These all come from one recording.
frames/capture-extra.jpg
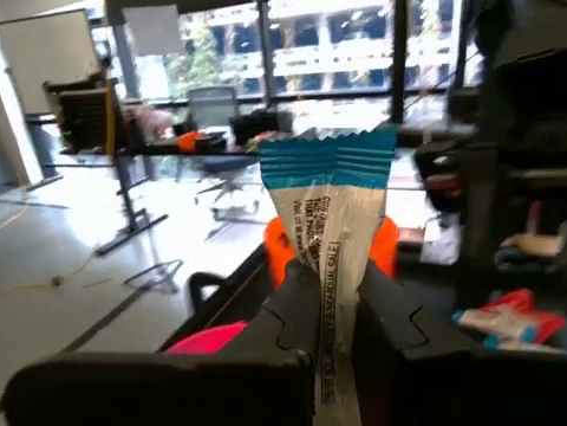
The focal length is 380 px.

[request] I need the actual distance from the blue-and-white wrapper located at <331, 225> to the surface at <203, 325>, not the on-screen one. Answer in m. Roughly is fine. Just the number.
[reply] 0.5
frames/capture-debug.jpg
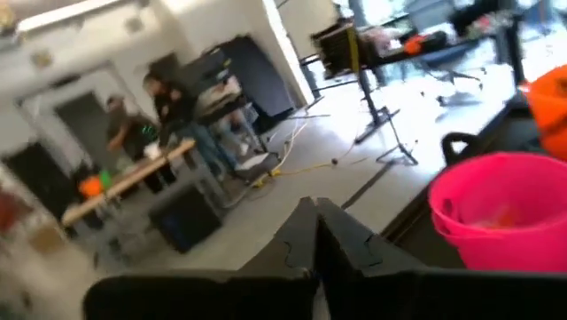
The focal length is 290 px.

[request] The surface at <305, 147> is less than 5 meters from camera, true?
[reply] yes
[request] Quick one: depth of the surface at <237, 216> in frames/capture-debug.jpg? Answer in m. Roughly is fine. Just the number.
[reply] 3.0
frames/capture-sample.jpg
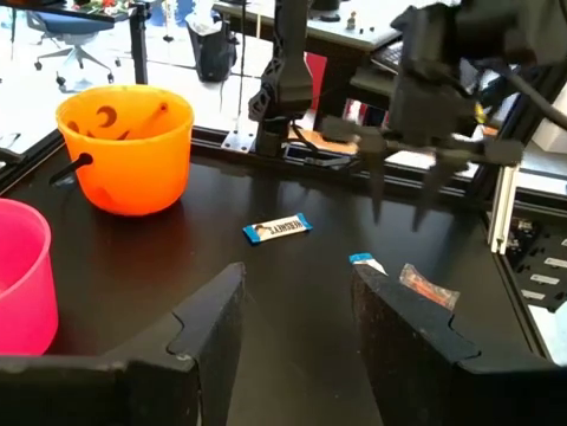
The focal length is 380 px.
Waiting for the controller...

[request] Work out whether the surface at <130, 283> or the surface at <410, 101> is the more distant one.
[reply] surface at <130, 283>
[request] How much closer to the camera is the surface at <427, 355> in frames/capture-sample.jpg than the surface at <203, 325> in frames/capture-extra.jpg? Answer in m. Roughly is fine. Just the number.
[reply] 0.5
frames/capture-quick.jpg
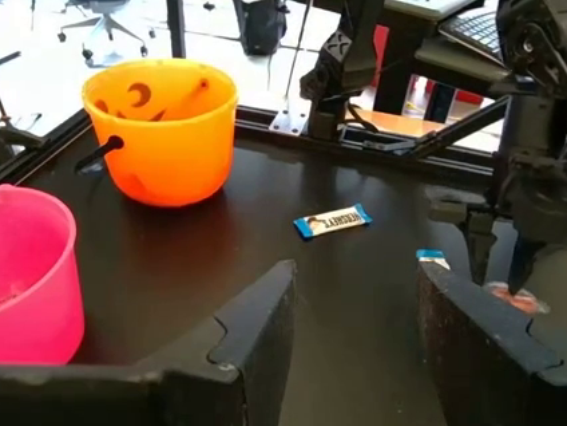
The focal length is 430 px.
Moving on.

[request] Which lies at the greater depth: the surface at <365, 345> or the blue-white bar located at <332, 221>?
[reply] blue-white bar located at <332, 221>
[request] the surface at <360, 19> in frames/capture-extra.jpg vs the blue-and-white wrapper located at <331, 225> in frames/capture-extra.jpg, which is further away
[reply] surface at <360, 19> in frames/capture-extra.jpg
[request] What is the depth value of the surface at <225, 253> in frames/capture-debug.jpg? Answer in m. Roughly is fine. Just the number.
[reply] 2.5
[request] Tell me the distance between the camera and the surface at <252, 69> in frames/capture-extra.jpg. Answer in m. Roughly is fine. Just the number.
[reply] 3.4
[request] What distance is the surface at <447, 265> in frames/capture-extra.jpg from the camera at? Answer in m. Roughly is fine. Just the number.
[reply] 0.6
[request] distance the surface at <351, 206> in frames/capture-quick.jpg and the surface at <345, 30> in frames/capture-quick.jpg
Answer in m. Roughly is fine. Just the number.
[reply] 0.2
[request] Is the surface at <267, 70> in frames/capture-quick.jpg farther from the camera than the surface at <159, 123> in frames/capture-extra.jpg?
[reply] yes
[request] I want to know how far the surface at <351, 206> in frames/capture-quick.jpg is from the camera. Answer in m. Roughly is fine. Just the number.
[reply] 0.6
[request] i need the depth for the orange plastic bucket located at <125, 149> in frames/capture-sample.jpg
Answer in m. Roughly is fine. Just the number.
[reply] 0.4
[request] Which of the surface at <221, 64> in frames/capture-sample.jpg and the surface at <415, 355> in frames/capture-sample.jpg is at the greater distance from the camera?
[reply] surface at <221, 64> in frames/capture-sample.jpg
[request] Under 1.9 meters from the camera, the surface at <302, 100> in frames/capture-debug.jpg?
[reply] no
